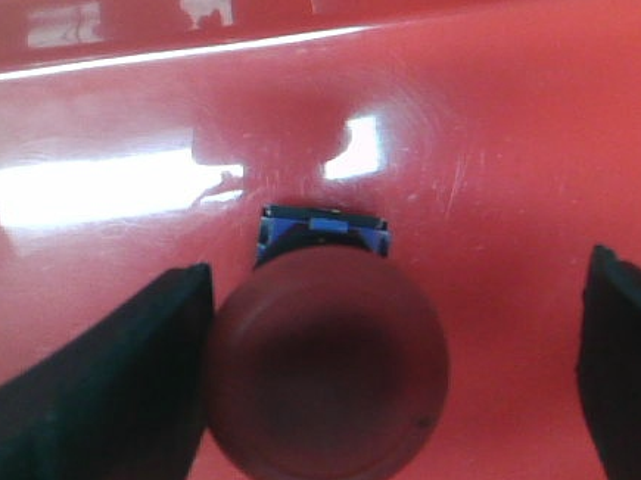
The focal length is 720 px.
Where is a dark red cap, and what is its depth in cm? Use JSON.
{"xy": [326, 376], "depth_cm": 10.9}
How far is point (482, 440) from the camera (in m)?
0.19
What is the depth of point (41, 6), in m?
0.15
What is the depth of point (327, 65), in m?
0.19
